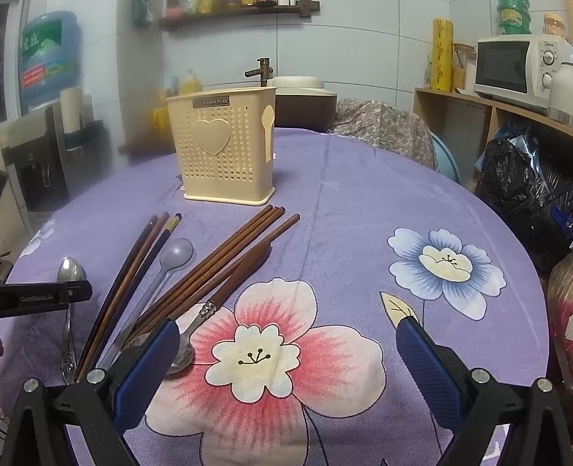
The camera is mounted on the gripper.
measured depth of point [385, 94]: 114.4 cm
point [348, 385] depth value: 14.9 cm
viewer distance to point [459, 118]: 100.6 cm
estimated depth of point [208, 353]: 17.0 cm
